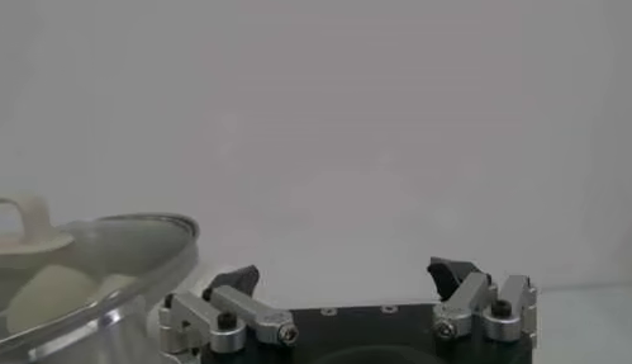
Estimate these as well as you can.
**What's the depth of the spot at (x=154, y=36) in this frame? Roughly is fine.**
about 595 mm

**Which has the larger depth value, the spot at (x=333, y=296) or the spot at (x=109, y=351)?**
the spot at (x=333, y=296)

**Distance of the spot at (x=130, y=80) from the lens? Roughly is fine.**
about 611 mm

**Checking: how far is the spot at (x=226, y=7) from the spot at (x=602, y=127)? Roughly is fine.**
about 542 mm

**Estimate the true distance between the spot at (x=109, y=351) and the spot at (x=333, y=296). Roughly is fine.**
about 449 mm

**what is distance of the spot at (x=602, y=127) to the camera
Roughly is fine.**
about 556 mm

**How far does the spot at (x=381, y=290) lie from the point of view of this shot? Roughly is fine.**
about 648 mm

